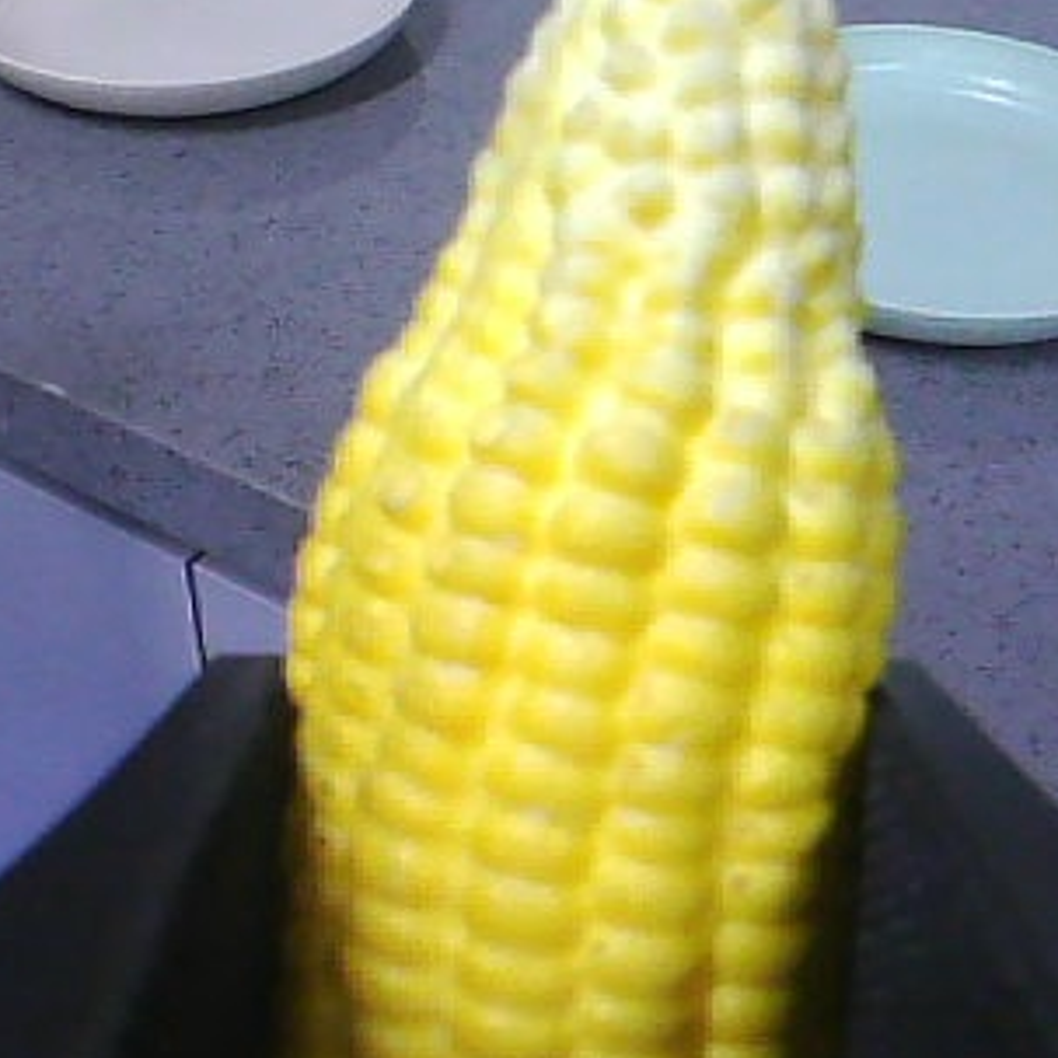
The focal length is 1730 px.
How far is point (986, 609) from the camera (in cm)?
49.4
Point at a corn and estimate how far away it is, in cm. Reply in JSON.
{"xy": [598, 556], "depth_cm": 9.9}
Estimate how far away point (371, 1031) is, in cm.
10.2
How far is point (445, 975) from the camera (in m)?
0.099
